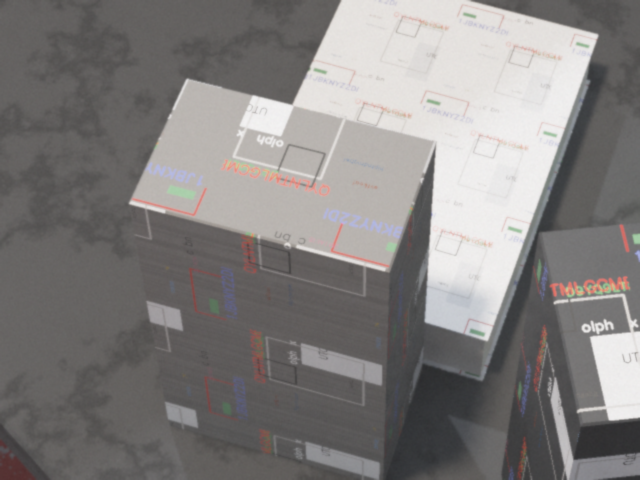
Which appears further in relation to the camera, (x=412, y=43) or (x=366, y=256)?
(x=412, y=43)

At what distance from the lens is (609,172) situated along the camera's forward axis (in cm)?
84.3

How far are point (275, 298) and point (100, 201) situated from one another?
0.684 feet

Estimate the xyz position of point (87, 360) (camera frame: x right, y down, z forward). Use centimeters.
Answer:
(-10.3, 5.4, 79.1)

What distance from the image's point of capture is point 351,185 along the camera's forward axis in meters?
0.633

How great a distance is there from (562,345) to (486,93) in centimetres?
26.7

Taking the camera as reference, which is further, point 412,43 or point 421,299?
point 412,43

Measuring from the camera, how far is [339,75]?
833 millimetres

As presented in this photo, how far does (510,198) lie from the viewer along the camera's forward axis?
2.599 feet

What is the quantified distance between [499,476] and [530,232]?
0.121m

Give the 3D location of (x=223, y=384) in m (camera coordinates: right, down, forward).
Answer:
(-0.039, 0.059, 0.723)

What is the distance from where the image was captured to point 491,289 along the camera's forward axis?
766 mm

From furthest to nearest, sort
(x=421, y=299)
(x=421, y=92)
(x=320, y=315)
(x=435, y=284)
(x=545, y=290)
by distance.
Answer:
(x=421, y=92) → (x=435, y=284) → (x=421, y=299) → (x=320, y=315) → (x=545, y=290)

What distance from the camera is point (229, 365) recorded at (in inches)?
27.86

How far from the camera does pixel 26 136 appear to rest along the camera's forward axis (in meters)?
0.860

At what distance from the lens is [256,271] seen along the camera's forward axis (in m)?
0.642

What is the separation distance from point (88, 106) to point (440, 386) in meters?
0.229

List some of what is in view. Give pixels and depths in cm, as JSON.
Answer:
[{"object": "box", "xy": [286, 276], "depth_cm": 63.8}]
